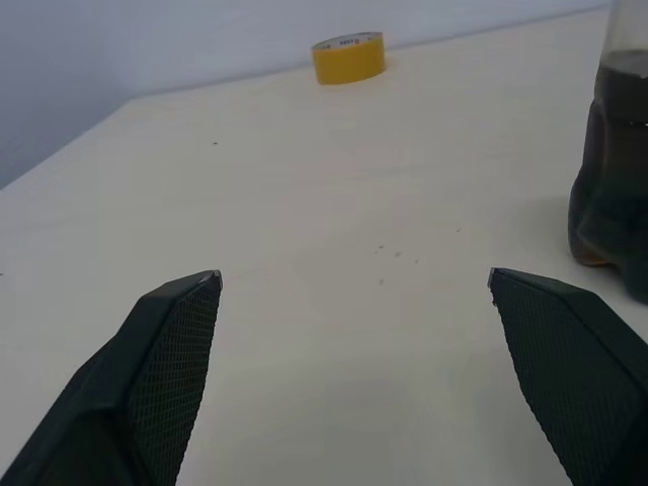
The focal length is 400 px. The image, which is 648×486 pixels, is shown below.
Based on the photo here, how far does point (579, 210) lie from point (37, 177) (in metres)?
0.510

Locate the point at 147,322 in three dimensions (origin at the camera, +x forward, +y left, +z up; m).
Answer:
(0.069, 0.031, -0.015)

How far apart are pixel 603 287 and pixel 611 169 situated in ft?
0.170

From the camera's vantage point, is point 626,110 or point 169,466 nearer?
point 169,466

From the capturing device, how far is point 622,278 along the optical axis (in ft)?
0.542

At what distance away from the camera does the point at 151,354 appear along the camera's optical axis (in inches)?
2.49

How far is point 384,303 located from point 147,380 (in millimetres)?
130

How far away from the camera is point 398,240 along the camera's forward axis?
0.217 m

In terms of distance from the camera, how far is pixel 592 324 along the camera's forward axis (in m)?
0.067

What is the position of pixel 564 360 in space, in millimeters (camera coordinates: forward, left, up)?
(72, -43, -22)

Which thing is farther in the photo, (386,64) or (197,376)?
(386,64)

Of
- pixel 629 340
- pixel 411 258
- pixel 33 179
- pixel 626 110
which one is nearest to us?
pixel 629 340

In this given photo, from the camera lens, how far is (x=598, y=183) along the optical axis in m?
0.149

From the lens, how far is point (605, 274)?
6.66 inches

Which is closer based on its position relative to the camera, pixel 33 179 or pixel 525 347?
pixel 525 347

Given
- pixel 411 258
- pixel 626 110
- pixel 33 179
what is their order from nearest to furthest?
pixel 626 110, pixel 411 258, pixel 33 179

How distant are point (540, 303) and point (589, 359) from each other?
16 mm

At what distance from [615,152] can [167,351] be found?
0.153 meters

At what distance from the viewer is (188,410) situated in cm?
7.7

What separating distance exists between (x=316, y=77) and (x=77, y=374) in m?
0.553

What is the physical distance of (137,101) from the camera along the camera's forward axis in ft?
2.154

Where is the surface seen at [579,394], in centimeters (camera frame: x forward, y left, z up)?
(6.8, -4.3, -2.7)

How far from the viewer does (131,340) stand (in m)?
0.065
